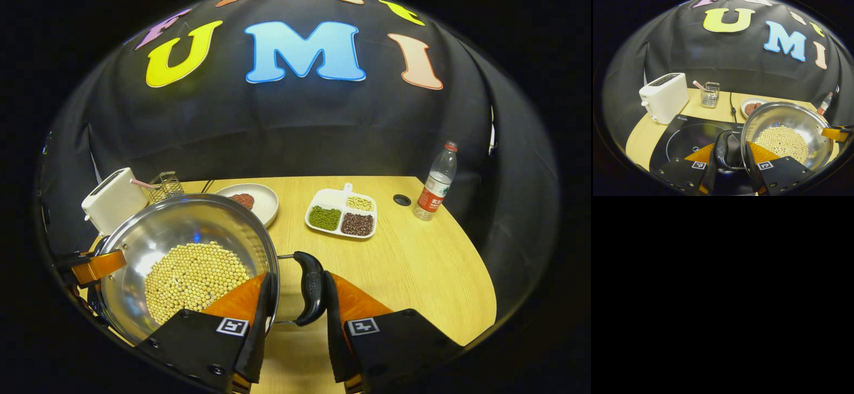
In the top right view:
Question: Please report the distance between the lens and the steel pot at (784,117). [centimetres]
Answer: 21.5 centimetres from the camera.

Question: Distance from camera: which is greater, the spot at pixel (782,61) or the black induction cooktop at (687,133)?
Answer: The spot at pixel (782,61), it's more distant.

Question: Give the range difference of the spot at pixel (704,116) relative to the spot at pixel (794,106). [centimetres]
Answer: About 18.1 centimetres further away.

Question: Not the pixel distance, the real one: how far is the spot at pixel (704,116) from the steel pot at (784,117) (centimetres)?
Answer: About 32.4 centimetres apart.

